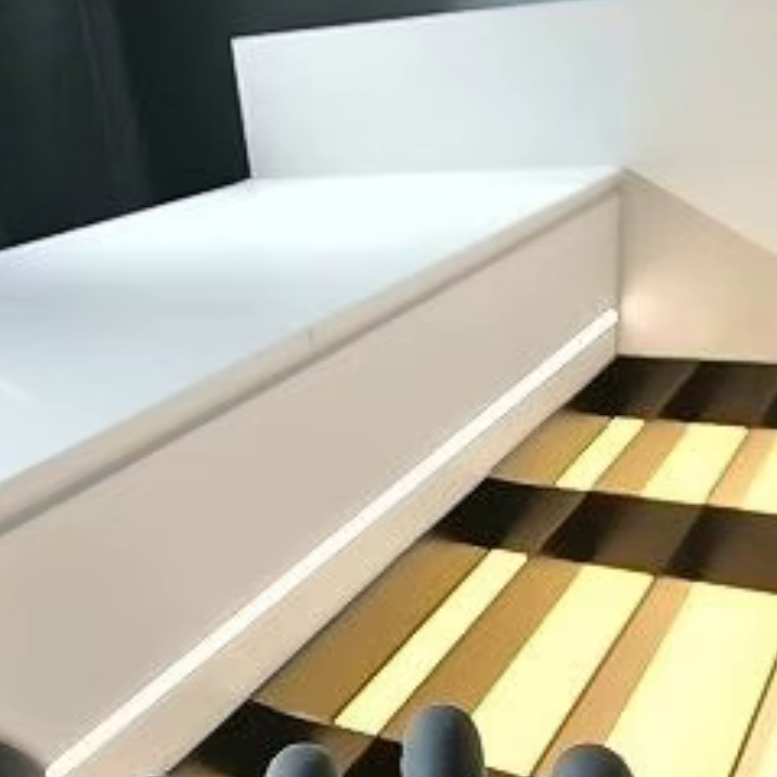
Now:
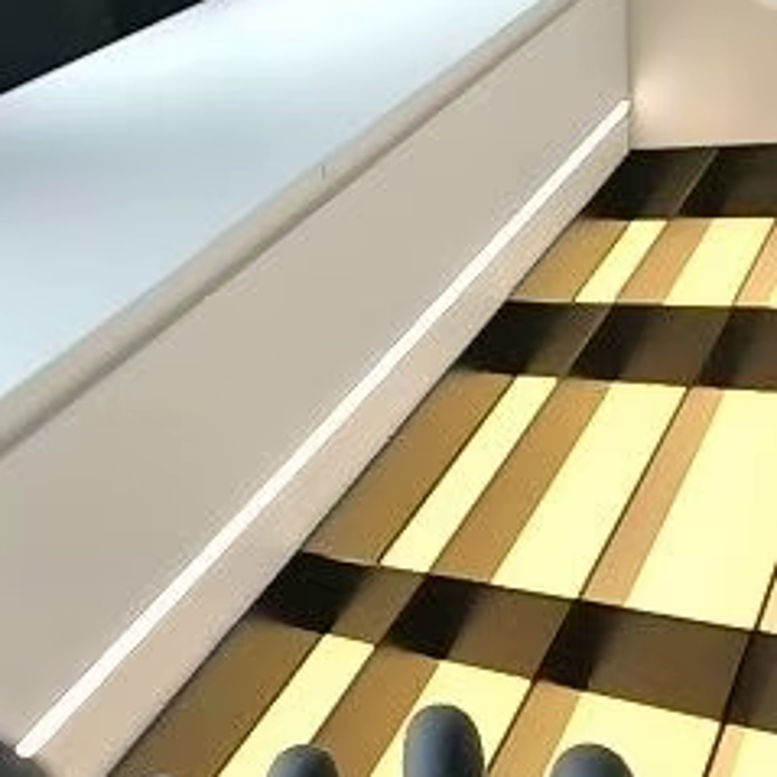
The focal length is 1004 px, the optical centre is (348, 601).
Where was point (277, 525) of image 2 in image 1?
[231, 668]
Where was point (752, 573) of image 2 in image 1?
[710, 770]
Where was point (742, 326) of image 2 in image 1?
[713, 524]
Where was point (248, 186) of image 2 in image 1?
[239, 340]
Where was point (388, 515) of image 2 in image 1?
[345, 674]
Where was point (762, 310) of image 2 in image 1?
[732, 511]
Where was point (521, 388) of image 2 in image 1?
[494, 561]
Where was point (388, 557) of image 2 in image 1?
[342, 716]
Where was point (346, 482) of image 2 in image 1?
[305, 635]
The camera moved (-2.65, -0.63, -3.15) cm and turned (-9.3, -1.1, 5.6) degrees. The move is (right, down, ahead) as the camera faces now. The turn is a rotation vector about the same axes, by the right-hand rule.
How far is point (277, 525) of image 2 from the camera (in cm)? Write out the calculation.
Same point in image 1: (231, 668)
Lens distortion: small
Corrected for the turn = (231, 668) rotated by (9.3, 1.1, -5.6) degrees = (249, 515)
Disparity in x = 249 - 277 = -28 px
Pixels from centre = 249 - 348 = -99 px
Depth = (focal length · move right - pixels from centre · move ahead) / disparity = (1004 · (-2.65) - (-99) · (-3.15)) / (-28) = (-2660.6 - 311.85) / (-28) = -2972.45 / (-28) = 106.2 cm
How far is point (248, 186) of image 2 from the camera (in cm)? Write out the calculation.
Same point in image 1: (239, 340)
Lens distortion: small
Corrected for the turn = (239, 340) rotated by (9.3, 1.1, -5.6) degrees = (218, 170)
Disparity in x = 218 - 248 = -30 px
Pixels from centre = 218 - 348 = -130 px
Depth = (focal length · move right - pixels from centre · move ahead) / disparity = (1004 · (-2.65) - (-130) · (-3.15)) / (-30) = (-2660.6 - 409.5) / (-30) = -3070.1 / (-30) = 102.3 cm
